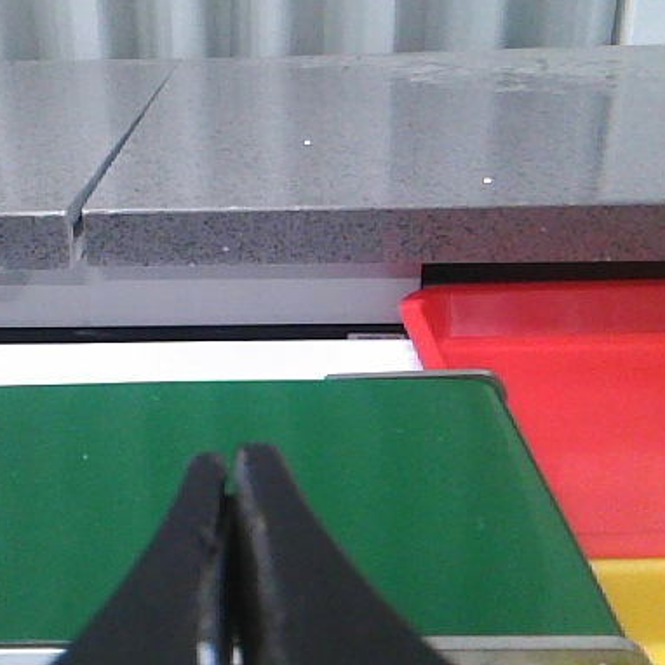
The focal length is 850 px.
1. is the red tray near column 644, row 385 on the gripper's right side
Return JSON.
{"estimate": true}
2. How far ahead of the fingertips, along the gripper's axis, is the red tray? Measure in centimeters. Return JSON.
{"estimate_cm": 32.9}
